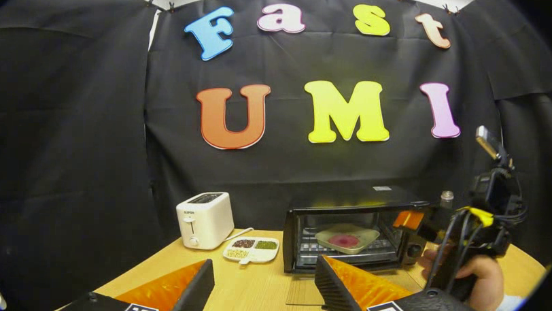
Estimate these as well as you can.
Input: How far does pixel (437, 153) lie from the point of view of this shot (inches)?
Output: 28.7
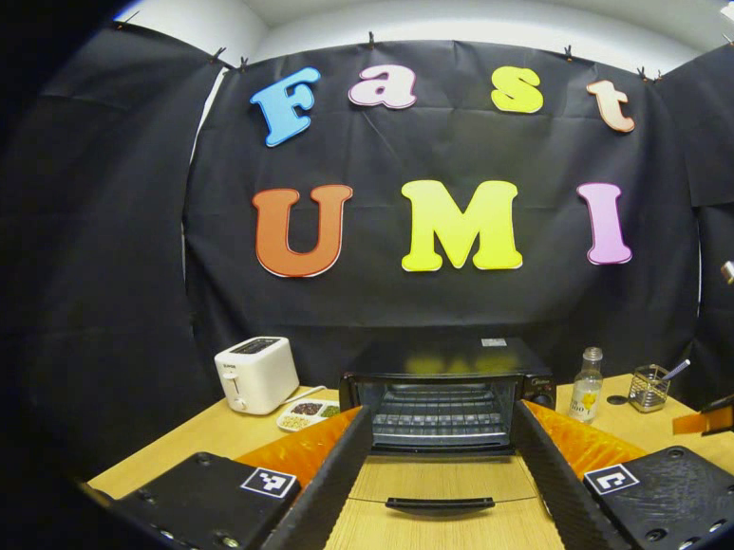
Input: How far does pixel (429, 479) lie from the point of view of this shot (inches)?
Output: 14.4
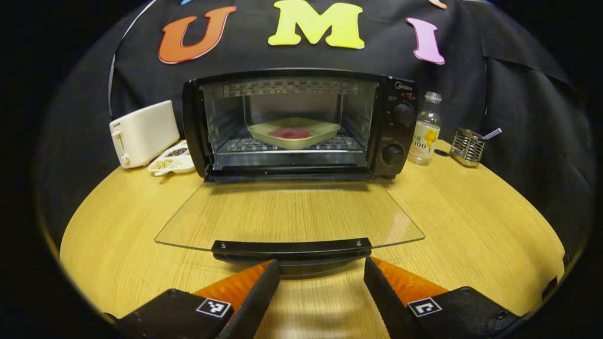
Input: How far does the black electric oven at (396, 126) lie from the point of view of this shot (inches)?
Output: 9.2
